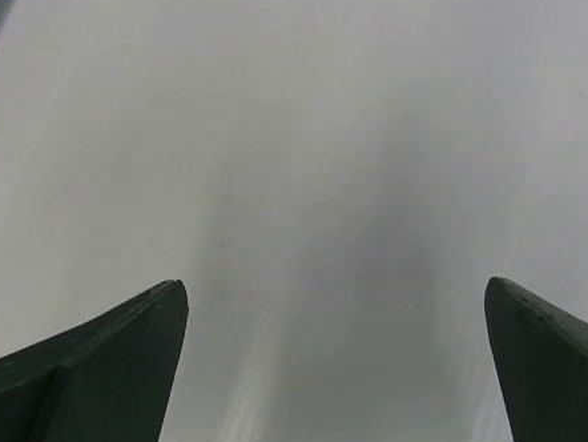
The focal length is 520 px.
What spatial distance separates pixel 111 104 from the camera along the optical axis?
0.224 meters

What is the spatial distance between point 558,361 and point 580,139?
118 mm

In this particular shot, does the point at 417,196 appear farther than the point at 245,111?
No

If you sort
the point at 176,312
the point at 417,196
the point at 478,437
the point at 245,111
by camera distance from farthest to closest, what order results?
the point at 245,111 > the point at 417,196 > the point at 478,437 > the point at 176,312

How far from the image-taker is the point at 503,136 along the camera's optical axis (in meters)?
0.190

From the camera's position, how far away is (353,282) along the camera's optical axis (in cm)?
18.9

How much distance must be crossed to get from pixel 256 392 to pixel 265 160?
0.087m

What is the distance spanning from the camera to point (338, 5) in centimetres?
21.5

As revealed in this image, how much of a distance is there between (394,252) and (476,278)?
0.101 ft

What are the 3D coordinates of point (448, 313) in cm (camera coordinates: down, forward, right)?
(3.3, 18.0, 5.5)

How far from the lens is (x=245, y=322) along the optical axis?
0.193 m

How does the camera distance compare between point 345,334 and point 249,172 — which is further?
point 249,172

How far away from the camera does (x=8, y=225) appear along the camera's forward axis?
0.220 metres

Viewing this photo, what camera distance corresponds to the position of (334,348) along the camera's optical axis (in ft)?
0.608

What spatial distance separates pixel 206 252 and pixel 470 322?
0.331 feet

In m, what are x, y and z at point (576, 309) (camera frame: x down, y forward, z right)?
(0.031, 0.172, 0.098)

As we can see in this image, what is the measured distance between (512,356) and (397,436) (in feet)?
0.224

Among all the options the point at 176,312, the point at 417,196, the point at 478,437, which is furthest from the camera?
the point at 417,196

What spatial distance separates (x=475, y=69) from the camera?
0.649 ft

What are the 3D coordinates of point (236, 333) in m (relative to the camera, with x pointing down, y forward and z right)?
(0.041, 0.193, -0.021)

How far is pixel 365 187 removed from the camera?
196mm

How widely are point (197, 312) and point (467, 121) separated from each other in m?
0.125

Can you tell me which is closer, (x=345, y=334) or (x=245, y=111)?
(x=345, y=334)
